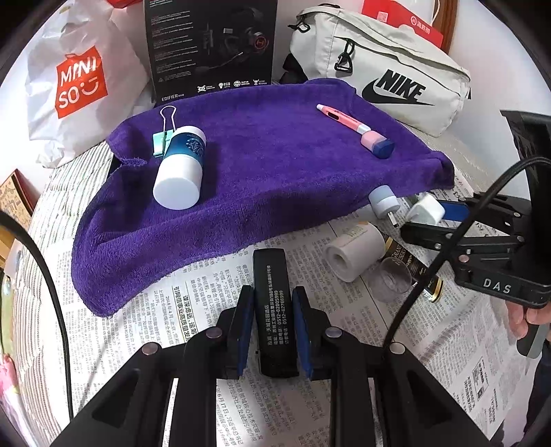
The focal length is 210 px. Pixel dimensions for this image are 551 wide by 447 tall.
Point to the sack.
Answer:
[83,86]

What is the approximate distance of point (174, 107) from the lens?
201 millimetres

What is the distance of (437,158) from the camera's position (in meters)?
0.17

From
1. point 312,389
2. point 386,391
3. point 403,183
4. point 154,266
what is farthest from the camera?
point 403,183

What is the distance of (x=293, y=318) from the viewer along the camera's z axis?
11.0cm

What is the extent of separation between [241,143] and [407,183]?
173 millimetres

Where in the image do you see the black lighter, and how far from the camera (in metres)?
[274, 309], 0.112 metres

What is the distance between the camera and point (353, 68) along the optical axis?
0.24 meters

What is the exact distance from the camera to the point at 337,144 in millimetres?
215

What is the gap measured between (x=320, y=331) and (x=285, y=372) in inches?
1.52

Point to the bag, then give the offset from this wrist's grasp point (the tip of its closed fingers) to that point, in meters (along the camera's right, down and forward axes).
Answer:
(389, 79), offset (0.195, -0.300, 0.105)

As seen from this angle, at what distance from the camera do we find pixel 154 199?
159 millimetres

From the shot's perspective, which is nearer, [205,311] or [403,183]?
[205,311]

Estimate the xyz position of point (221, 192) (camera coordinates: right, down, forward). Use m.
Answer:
(-0.041, -0.037, 0.165)

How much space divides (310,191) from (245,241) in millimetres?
53

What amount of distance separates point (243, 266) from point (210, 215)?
4.3 cm

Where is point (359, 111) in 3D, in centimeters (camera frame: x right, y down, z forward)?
(12.8, -18.9, 25.2)

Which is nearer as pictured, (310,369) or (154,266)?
(310,369)

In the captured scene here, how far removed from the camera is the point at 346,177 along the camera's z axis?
135mm

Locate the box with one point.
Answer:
[210,52]

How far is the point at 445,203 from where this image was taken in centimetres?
14.5
